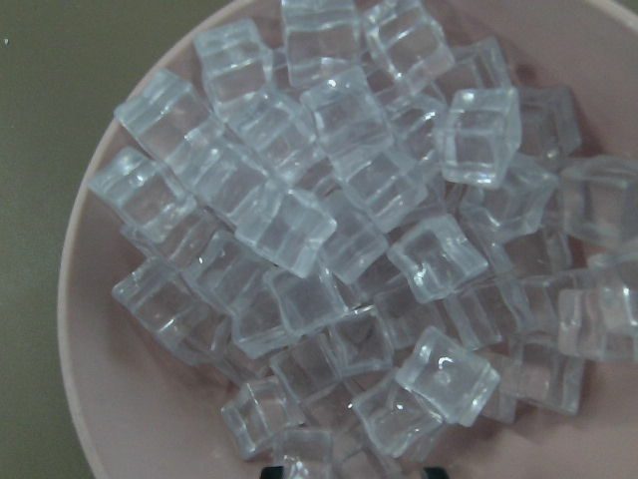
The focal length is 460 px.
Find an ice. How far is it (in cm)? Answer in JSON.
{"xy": [477, 139], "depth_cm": 15.1}
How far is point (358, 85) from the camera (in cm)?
15.4
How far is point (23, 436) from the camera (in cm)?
26.1
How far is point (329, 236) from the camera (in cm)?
15.9
